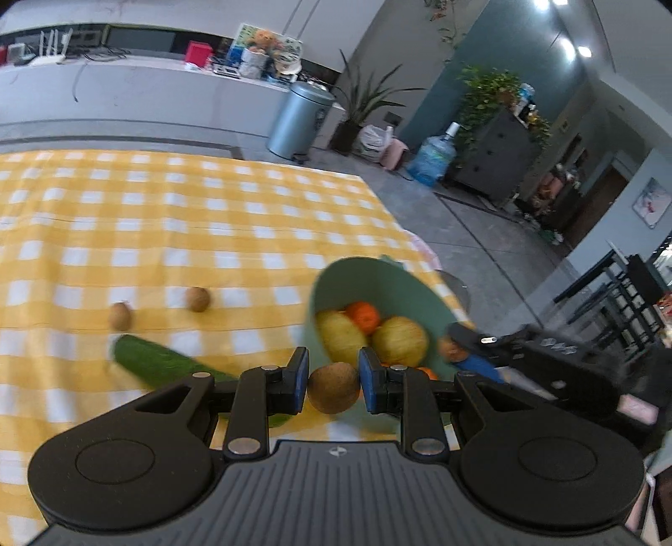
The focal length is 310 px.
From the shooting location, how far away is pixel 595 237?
121.13 inches

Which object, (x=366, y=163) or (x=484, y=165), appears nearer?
(x=366, y=163)

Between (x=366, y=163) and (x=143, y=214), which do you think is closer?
(x=143, y=214)

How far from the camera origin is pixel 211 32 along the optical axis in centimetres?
120.2

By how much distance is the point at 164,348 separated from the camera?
0.695ft

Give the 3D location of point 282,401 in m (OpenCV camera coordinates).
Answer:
(-0.019, 0.040, 0.096)

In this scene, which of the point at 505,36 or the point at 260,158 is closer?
the point at 260,158

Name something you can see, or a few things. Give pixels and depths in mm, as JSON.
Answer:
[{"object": "worktop", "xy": [126, 235], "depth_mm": 296}, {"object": "green bowl", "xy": [378, 279], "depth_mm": 354}]

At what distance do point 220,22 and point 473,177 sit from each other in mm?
2524

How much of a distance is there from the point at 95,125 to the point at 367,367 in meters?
1.674

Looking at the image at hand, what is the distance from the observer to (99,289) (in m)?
0.239

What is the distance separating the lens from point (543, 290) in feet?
7.392

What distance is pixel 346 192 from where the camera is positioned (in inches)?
24.23

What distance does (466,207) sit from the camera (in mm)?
2600

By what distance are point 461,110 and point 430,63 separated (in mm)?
577

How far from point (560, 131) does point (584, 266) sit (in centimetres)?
179.7

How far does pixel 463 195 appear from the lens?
9.354ft

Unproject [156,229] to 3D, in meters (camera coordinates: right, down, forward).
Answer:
(-0.215, -0.057, 0.323)
